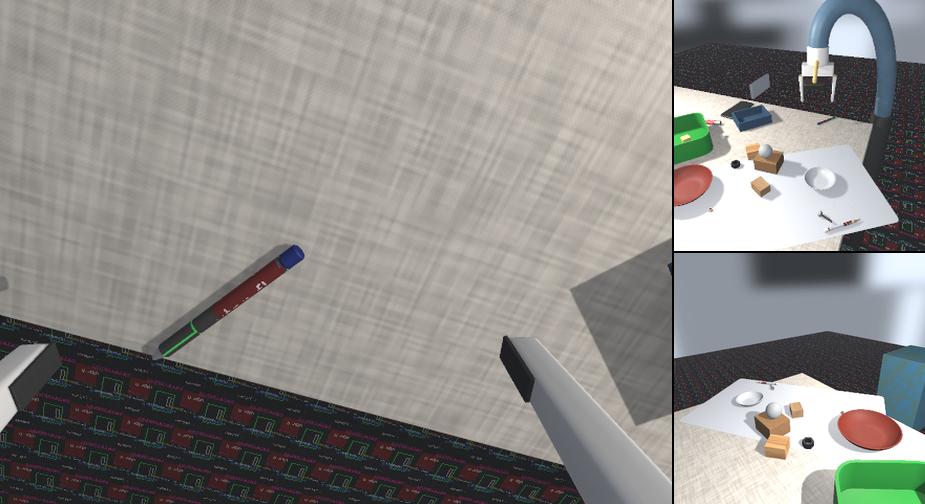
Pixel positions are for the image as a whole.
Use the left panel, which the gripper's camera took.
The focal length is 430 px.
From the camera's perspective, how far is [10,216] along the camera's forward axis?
21.3 centimetres

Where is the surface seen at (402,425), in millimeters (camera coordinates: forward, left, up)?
(1477, -227, -592)

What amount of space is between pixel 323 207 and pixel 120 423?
1.564 metres

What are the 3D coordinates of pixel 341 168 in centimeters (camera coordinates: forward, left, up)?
(20.5, -0.2, 3.9)

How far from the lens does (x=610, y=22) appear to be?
0.181 meters

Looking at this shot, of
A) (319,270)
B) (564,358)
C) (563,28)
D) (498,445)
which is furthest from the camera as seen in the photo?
(498,445)

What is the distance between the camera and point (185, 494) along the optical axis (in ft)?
5.256

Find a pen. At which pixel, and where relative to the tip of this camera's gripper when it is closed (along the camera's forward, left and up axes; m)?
(230, 301), offset (0.121, 0.042, -0.003)

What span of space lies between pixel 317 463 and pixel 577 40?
1609mm

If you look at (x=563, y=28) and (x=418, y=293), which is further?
(x=418, y=293)

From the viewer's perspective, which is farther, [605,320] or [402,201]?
[605,320]

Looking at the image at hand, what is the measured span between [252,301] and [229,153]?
7.9 centimetres

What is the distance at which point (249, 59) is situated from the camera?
18.6 centimetres

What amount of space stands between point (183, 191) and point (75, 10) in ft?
0.273

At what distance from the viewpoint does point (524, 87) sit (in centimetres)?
19.1

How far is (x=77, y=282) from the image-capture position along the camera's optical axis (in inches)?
8.95

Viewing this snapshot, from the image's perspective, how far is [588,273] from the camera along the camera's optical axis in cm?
22.8

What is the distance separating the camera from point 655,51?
18.6cm
